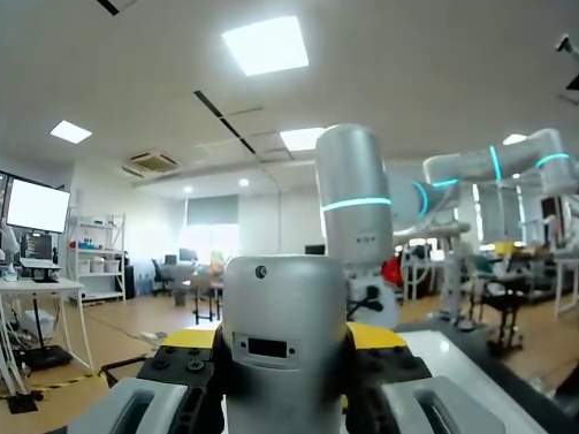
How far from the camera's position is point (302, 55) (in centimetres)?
173.5

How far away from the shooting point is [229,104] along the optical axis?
8.127ft

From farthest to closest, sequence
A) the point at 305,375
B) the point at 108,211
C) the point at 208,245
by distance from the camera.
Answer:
the point at 208,245
the point at 108,211
the point at 305,375

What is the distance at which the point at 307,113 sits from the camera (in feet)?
9.035

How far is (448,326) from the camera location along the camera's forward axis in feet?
1.976

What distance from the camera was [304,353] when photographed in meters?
0.074

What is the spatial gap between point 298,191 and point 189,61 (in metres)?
3.961

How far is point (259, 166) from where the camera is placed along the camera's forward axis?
427.0cm

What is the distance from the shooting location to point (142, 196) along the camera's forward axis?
4.996m

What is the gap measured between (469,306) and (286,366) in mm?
3283

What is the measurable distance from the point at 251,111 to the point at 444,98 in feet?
7.487

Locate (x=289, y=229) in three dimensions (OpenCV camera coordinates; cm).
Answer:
(0.1, 27.8, 533.1)

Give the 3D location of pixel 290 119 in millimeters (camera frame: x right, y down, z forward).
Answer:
(15, -1225, 2884)

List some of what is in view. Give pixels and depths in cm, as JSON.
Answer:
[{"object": "probe", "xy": [287, 362], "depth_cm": 7.3}]

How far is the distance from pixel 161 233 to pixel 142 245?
0.705 m

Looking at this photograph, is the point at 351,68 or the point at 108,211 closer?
the point at 351,68

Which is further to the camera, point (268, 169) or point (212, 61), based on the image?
point (268, 169)

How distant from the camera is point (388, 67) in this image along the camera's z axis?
1.844 meters
